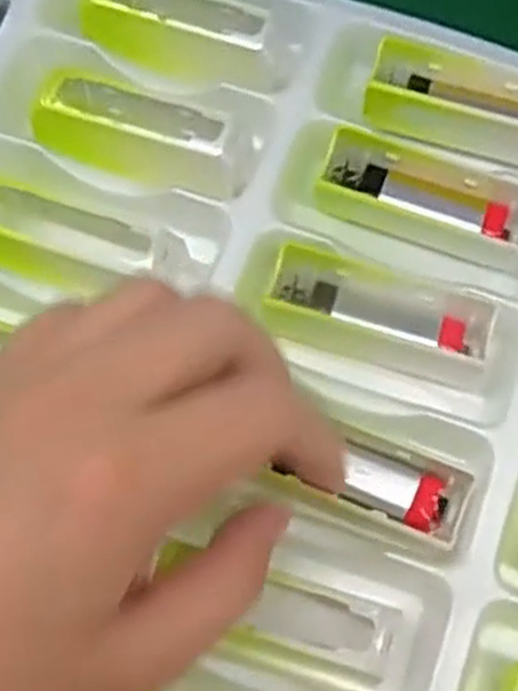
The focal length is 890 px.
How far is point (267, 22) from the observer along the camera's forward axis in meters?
0.356

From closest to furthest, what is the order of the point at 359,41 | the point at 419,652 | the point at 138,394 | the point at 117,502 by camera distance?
the point at 117,502 → the point at 138,394 → the point at 419,652 → the point at 359,41

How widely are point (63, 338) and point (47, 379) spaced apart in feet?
0.046

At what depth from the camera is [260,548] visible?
238mm

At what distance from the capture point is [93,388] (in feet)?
0.694

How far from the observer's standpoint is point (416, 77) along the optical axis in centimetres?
35.4

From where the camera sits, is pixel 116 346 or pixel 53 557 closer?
pixel 53 557

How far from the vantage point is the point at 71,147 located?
350 millimetres

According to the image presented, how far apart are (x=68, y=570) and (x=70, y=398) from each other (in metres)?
0.039

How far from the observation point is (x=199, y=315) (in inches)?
9.17

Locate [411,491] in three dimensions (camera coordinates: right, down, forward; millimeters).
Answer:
(50, 48, 290)

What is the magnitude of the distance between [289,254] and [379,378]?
53mm

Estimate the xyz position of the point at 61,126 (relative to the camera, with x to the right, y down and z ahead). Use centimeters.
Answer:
(-7.4, -8.2, 34.8)

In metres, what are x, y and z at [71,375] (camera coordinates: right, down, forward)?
(-0.044, 0.007, 0.215)

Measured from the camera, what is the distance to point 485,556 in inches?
10.99

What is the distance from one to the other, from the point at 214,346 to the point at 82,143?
0.155 meters

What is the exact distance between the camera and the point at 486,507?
0.933ft

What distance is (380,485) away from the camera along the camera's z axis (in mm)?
291

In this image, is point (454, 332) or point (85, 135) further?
point (85, 135)

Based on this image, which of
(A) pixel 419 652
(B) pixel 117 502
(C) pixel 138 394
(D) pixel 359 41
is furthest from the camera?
(D) pixel 359 41

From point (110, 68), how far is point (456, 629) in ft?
0.797

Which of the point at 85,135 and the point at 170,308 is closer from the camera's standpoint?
the point at 170,308

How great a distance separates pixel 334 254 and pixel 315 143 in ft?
0.169
